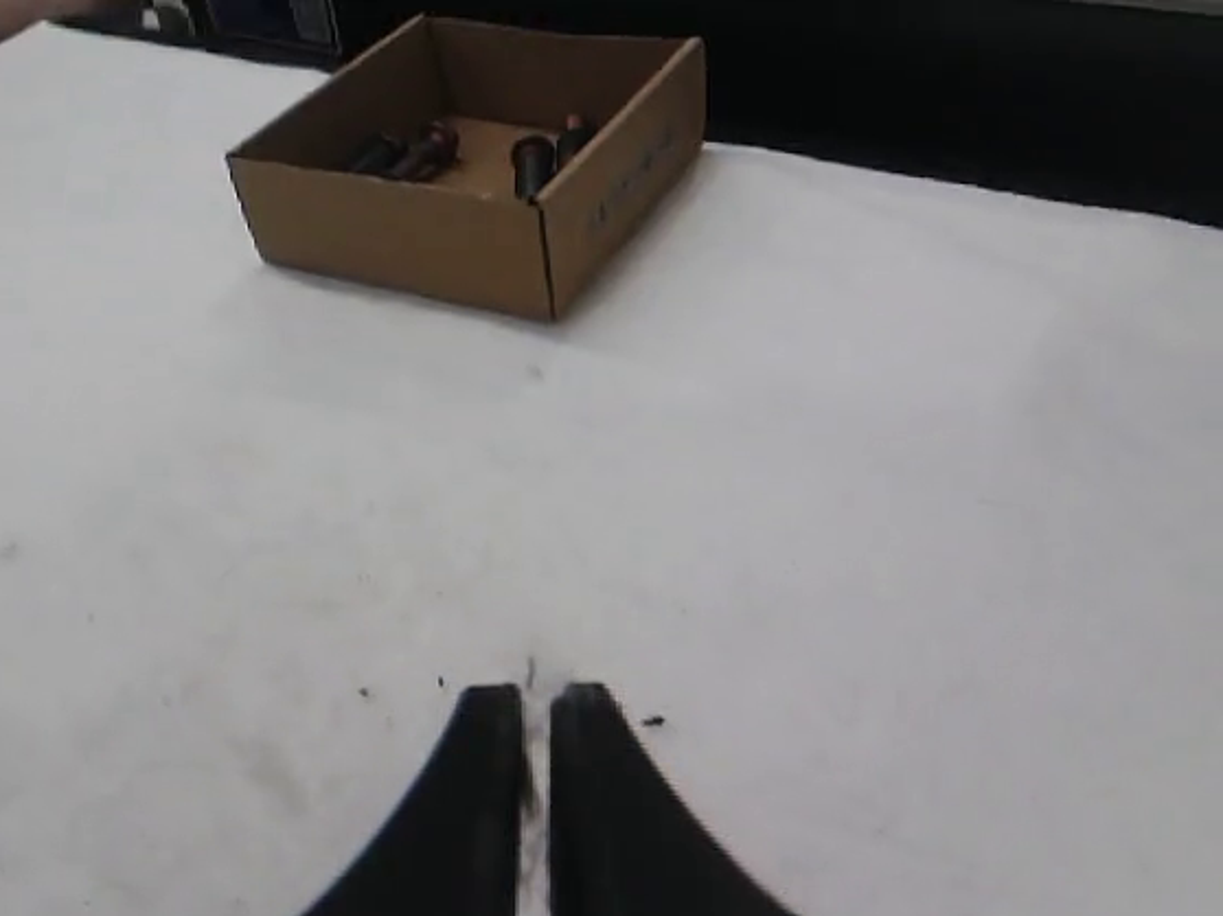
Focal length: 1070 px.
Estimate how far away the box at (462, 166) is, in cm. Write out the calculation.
Physical size ≈ 18.3 cm
Endpoints: (238, 148), (677, 184)
Apparent size = √((677 − 238)² + (184 − 148)²) = 440 px
Distance = focal length × physical size ÷ apparent size = 1070 × 18.3 ÷ 440 = 44.5 cm
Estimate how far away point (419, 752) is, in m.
0.28
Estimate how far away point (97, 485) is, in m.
0.36
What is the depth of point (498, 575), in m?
0.32
